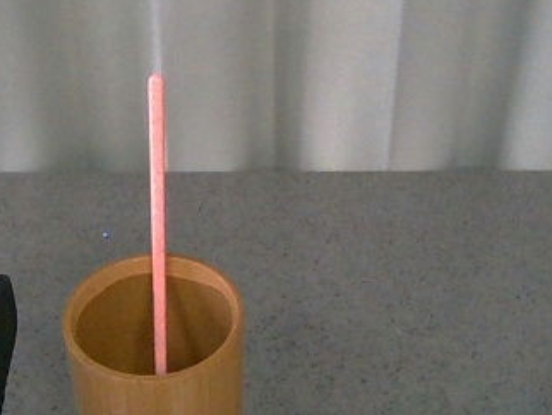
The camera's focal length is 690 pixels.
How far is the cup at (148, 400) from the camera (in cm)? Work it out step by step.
Physical size ≈ 7.4 cm
Edges: (76, 400), (240, 400)
Size in the image = 240 − 76 = 164 px
Distance from the camera = focal length × physical size / size in the image = 690 × 7.4 / 164 = 31.1 cm
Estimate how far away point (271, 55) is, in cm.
62.8
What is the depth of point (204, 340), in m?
0.352
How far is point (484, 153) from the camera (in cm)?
67.0
